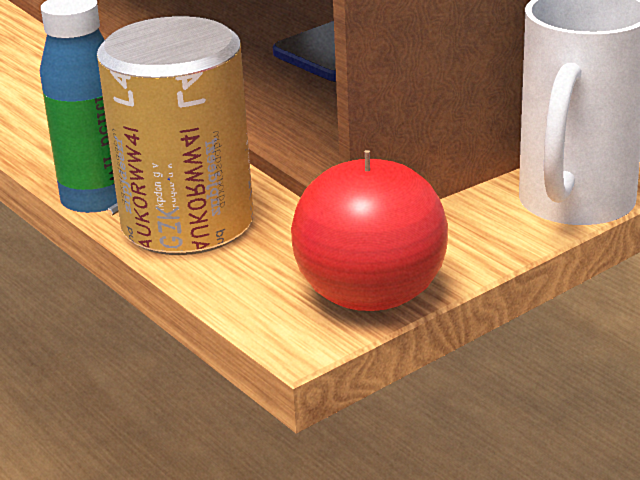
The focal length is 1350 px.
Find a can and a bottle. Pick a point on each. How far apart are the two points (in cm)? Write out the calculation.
Can: pixel (177, 133), depth ≈ 68.3 cm
Bottle: pixel (76, 105), depth ≈ 73.4 cm
Difference in the image plane ≈ 6.3 cm
Depth difference = 73.4 − 68.3 = 5.1 cm
Straight-line distance = √(difference in the image plane² + depth difference²) = √(6.3² + 5.1²) = 8.1 cm
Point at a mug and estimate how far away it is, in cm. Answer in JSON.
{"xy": [591, 108], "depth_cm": 69.7}
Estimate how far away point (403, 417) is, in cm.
157.9
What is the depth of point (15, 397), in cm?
164.5
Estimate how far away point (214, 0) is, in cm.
102.6
